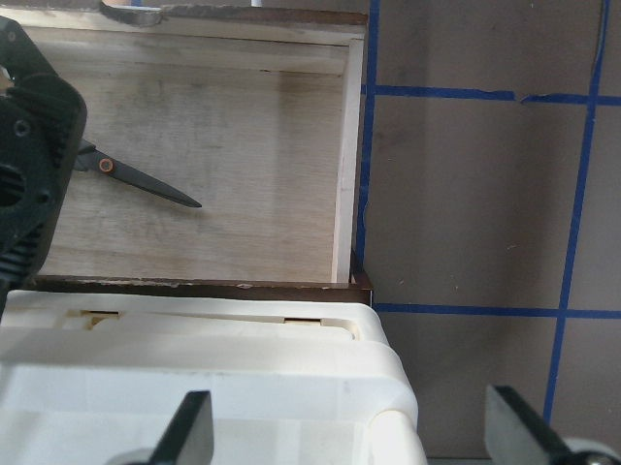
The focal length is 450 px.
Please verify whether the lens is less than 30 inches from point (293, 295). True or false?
true
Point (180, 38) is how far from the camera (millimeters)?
324 millimeters or so.
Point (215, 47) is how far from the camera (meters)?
Maybe 0.329 meters.
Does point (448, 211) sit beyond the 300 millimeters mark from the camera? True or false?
true
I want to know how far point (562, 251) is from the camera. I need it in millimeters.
Approximately 497 millimeters.
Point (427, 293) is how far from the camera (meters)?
That's 0.504 meters.
